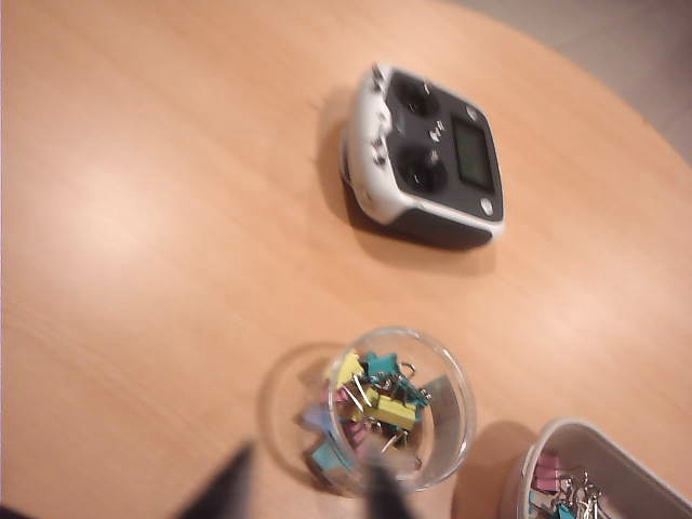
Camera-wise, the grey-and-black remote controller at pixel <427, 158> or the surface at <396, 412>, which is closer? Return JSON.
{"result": "surface at <396, 412>"}

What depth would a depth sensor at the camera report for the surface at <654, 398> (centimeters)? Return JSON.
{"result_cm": 47.1}

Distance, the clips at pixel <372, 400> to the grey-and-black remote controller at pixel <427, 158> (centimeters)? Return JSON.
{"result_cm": 21.7}

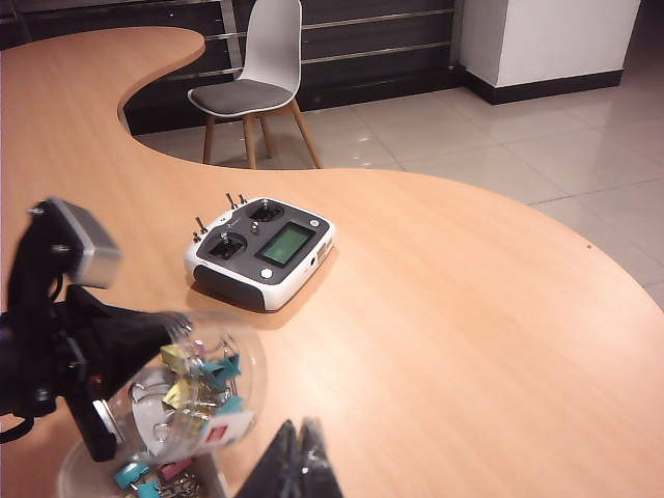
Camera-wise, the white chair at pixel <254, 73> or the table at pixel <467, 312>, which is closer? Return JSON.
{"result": "table"}

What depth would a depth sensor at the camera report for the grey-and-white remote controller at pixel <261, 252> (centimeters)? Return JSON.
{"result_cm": 59.8}

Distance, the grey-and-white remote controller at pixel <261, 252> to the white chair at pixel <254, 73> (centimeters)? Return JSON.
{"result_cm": 200.5}

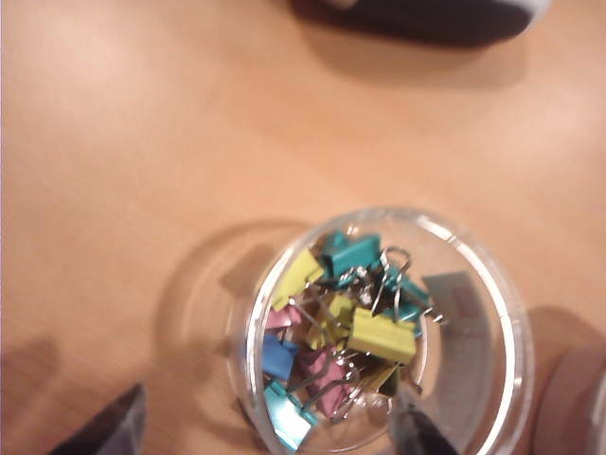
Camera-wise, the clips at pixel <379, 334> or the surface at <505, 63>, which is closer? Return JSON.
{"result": "clips at pixel <379, 334>"}

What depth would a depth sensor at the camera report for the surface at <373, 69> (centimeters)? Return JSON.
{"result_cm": 23.5}

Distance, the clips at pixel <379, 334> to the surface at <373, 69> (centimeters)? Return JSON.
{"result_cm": 14.4}

